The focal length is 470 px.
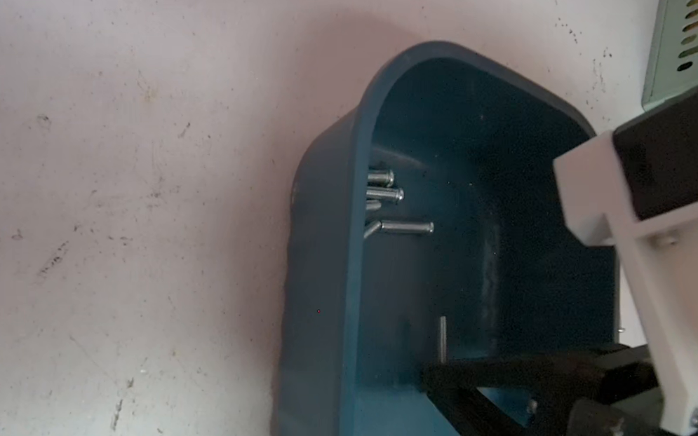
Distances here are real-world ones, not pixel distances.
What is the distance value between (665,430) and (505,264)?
130 mm

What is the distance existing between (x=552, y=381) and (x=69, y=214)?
0.598ft

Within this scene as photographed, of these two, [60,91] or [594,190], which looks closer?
[60,91]

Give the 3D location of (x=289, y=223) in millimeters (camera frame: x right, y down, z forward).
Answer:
(-27, 3, 204)

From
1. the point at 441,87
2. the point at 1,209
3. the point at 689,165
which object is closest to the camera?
the point at 1,209

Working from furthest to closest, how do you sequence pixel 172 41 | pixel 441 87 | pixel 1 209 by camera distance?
1. pixel 441 87
2. pixel 172 41
3. pixel 1 209

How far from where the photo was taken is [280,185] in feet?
0.669

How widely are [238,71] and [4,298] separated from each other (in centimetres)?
11.9

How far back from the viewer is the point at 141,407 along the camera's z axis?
155mm

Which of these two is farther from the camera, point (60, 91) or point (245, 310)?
point (245, 310)

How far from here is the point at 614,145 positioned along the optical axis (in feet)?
0.577

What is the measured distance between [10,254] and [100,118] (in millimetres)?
53

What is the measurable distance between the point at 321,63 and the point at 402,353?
5.32 inches

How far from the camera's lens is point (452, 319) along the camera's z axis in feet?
0.850

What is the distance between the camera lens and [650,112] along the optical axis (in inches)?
6.73

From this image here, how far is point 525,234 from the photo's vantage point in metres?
0.275

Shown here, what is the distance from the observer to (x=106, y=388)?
15.0 centimetres

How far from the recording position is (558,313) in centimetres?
25.7

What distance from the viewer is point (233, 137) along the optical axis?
19.4 cm

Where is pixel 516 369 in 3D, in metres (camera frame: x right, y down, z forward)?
(0.069, 0.060, 0.197)

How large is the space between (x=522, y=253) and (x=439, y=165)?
6.8cm

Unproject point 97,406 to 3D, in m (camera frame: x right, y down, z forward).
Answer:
(-0.087, 0.061, 0.147)

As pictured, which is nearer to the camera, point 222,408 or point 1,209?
point 1,209
